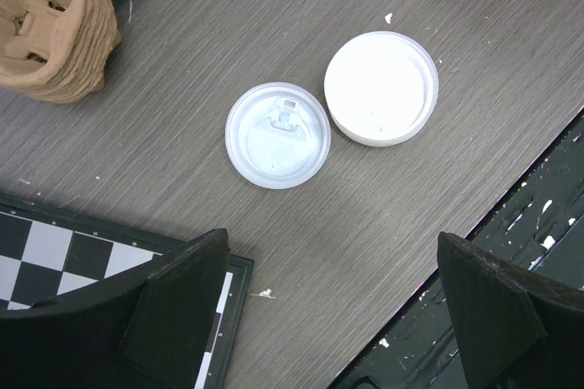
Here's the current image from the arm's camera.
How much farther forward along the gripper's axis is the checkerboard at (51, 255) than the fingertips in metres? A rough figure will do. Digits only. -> 0.07
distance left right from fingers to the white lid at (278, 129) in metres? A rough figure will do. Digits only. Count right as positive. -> -0.05
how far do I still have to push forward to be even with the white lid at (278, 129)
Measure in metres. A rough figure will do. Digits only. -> 0.17
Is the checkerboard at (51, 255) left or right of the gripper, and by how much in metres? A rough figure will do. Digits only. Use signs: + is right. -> -0.24
